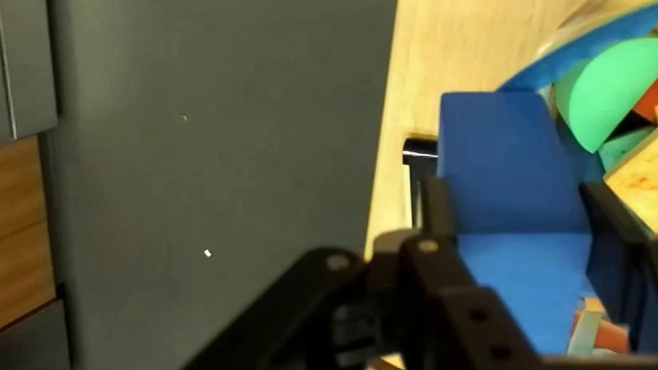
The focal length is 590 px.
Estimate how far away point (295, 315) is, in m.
0.100
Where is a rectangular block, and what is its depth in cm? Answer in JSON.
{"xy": [504, 166], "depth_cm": 17.2}
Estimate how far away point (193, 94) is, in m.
2.110
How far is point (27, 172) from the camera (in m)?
2.519
